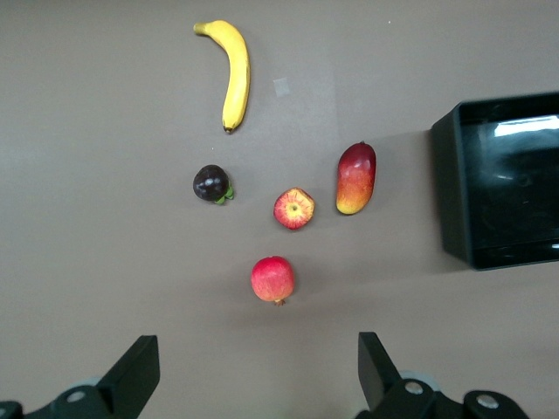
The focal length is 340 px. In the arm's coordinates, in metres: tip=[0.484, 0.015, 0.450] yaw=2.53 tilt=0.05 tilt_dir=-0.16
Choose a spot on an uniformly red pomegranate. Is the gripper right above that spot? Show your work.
Uniformly red pomegranate: at (272, 278)
Where the gripper would land: (286, 224)
Offset right in the image: about -0.024 m
Offset up in the image: about -0.090 m
Image right, in the arm's axes = (cos(yaw), sin(yaw)) = (cos(2.53), sin(2.53)) = (-0.819, 0.574)
Image up, in the arm's axes = (-sin(yaw), cos(yaw)) = (-0.574, -0.819)
Move = offset right * image right + offset up * image up = -0.024 * (-0.819, 0.574) + (-0.090) * (-0.574, -0.819) = (0.071, 0.060) m
Goal = tip + move = (0.484, 0.015) + (0.071, 0.060) = (0.555, 0.075) m
Distance to move = sqrt(0.071^2 + 0.060^2) = 0.093 m
Lined up (within 0.02 m)? 0.093 >= 0.02, so no
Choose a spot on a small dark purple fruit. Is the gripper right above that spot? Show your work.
Small dark purple fruit: at (212, 185)
Where the gripper would land: (286, 224)
Offset right in the image: about -0.122 m
Offset up in the image: about 0.067 m
Image right, in the arm's axes = (cos(yaw), sin(yaw)) = (cos(2.53), sin(2.53)) = (-0.819, 0.574)
Image up, in the arm's axes = (-sin(yaw), cos(yaw)) = (-0.574, -0.819)
Move = offset right * image right + offset up * image up = -0.122 * (-0.819, 0.574) + 0.067 * (-0.574, -0.819) = (0.061, -0.125) m
Goal = tip + move = (0.484, 0.015) + (0.061, -0.125) = (0.545, -0.110) m
Distance to move = sqrt(0.061^2 + (-0.125)^2) = 0.139 m
Lined up (within 0.02 m)? 0.139 >= 0.02, so no
